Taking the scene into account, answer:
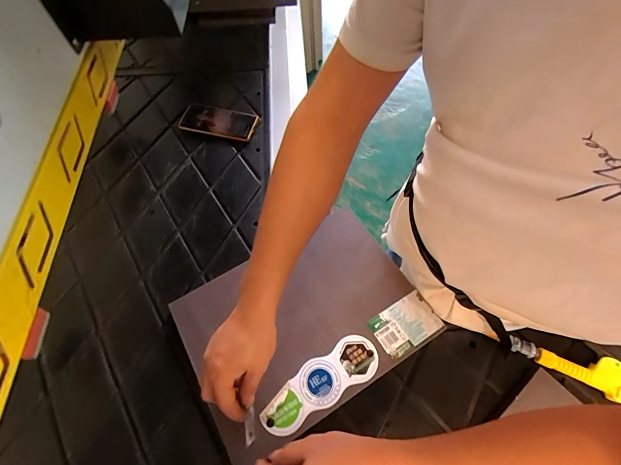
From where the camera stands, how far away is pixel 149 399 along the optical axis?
0.462 m

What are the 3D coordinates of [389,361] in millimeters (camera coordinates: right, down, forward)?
(113, 186, 454)

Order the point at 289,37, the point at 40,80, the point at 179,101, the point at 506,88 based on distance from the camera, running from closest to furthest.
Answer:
1. the point at 506,88
2. the point at 40,80
3. the point at 179,101
4. the point at 289,37

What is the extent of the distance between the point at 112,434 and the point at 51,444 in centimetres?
10.2

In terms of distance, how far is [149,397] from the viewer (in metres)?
0.464

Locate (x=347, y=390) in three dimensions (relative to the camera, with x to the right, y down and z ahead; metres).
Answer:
(0.052, 0.220, 0.439)

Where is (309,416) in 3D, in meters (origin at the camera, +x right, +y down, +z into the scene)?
(-0.002, 0.249, 0.426)

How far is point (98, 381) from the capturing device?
18.43 inches

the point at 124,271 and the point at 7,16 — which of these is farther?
the point at 124,271

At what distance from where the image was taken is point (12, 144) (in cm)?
28.5

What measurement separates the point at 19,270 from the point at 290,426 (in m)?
0.353

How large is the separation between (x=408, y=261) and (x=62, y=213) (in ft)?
1.538

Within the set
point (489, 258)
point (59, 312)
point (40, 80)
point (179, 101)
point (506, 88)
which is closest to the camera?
point (506, 88)

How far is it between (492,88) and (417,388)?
40.1 cm

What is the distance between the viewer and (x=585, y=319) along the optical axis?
20.8cm

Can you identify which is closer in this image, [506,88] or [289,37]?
[506,88]

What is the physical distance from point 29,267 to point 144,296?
0.254 m

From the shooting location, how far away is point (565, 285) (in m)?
0.213

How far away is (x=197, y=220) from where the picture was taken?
59.7cm

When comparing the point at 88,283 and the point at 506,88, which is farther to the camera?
the point at 88,283

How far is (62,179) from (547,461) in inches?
20.45

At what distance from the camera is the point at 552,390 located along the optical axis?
0.432m

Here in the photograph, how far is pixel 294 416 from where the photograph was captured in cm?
42.6
